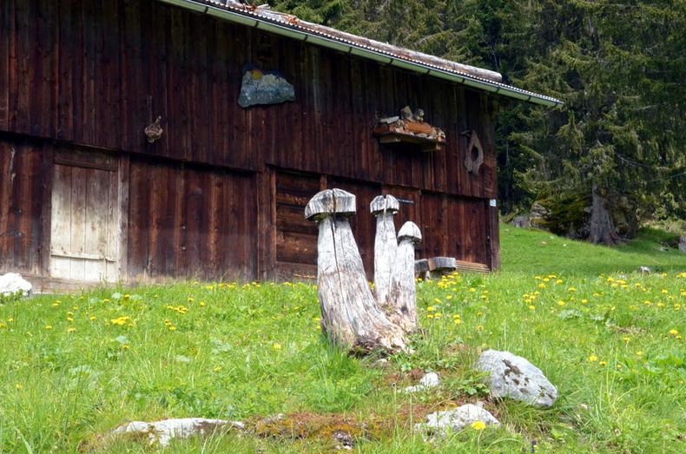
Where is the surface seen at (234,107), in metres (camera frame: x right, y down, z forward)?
(-1.96, -2.17, 18.13)

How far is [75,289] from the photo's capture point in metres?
15.4

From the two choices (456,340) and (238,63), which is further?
(238,63)

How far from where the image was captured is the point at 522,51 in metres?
44.5

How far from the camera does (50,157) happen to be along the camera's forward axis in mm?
15538

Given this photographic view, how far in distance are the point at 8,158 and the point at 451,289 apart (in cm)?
714

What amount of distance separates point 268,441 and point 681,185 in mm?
32340

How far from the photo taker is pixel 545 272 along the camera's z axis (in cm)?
2608

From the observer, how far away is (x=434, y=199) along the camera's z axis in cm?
2194

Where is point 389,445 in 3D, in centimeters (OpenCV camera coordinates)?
(28, 132, 607)

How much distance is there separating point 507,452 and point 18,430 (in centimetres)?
295

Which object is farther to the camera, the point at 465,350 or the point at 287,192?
the point at 287,192

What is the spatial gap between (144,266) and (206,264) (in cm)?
130

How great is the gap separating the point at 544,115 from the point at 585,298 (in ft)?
94.1

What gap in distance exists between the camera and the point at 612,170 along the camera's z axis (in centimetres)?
3585

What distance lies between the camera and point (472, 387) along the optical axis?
6797 mm

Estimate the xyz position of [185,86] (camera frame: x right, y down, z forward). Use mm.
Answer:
(-2739, -2445, 17351)

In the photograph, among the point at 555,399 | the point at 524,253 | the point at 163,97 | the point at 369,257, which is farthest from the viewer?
the point at 524,253

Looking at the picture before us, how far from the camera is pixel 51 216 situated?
1546cm

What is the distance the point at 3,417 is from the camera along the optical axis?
6142mm

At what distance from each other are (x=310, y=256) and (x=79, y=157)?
17.0 ft

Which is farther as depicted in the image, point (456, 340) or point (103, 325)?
point (103, 325)

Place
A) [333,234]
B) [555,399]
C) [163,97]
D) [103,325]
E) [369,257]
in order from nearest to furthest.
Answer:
[555,399] → [333,234] → [103,325] → [163,97] → [369,257]
